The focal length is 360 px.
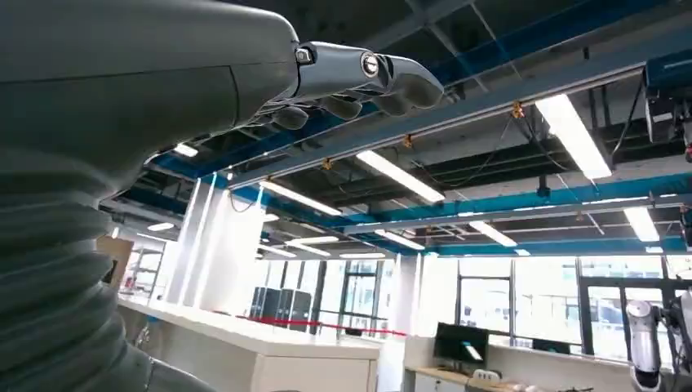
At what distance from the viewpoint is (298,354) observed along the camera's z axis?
444mm

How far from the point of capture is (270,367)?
419mm
